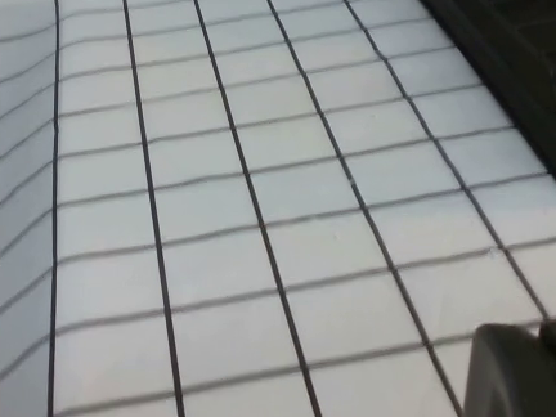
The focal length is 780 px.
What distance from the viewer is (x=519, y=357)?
0.10m

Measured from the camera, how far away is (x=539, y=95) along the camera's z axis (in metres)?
0.39

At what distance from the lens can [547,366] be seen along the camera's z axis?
10.0cm

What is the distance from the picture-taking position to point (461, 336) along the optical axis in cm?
31.0
